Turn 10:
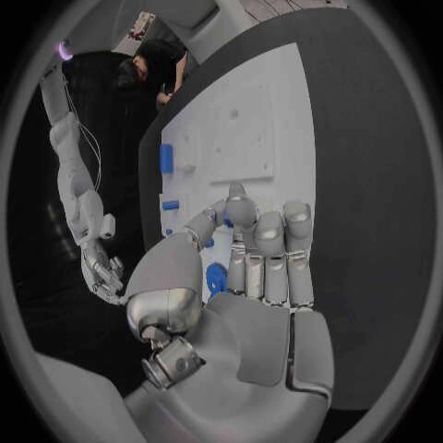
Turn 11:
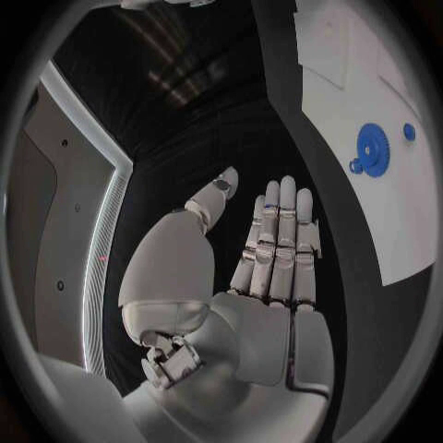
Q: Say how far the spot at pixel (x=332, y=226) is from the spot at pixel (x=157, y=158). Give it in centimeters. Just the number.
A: 163.9
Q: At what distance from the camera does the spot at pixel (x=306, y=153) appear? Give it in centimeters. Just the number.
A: 31.5
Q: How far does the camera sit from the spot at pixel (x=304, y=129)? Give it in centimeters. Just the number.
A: 28.1
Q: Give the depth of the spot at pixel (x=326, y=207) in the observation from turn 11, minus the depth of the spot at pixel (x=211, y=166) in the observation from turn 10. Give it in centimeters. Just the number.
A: 6.9
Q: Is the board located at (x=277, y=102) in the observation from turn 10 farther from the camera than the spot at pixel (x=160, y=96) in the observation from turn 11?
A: no
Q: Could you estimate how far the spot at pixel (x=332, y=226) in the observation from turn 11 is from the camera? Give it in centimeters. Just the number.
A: 24.9
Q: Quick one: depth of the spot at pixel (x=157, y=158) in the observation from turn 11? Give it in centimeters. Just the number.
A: 130.6
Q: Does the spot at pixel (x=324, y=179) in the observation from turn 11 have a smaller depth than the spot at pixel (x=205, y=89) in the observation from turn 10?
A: no
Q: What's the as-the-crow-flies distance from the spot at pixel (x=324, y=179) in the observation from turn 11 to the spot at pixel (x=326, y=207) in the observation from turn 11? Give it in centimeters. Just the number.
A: 6.1
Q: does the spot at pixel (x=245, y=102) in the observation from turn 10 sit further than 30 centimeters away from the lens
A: no
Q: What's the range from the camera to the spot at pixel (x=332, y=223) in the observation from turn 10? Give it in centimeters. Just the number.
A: 10.8
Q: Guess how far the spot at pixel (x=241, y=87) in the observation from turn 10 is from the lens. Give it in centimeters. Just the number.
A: 14.4
